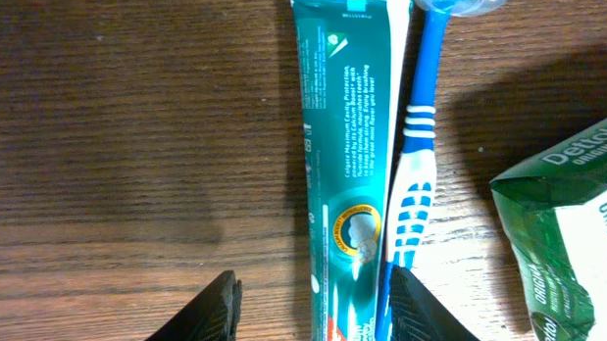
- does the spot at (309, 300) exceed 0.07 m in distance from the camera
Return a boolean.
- true
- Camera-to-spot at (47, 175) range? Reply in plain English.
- About 0.097 m.
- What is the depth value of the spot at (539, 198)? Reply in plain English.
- Around 0.085 m.
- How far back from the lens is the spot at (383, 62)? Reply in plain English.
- Its depth is about 0.084 m.
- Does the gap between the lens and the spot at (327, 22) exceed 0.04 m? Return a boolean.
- true
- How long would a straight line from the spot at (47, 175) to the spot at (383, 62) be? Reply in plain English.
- Roughly 0.106 m in a straight line.
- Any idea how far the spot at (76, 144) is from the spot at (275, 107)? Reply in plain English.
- About 0.061 m apart.
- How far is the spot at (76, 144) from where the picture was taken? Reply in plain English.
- It's 0.095 m away.
